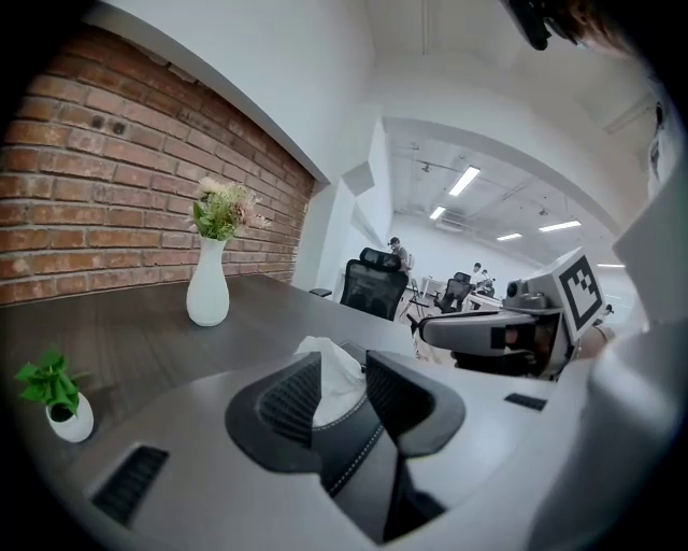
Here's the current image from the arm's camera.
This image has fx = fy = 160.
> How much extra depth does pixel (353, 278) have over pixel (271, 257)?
41.7 centimeters
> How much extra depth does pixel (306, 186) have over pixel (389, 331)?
44.0 centimeters
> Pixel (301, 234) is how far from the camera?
110.3 centimeters
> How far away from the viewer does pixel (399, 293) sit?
122.2 centimeters
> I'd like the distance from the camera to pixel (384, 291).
124.7 centimeters
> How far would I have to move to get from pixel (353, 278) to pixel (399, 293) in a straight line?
38.7 centimeters
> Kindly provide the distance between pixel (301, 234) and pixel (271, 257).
31.0 centimeters
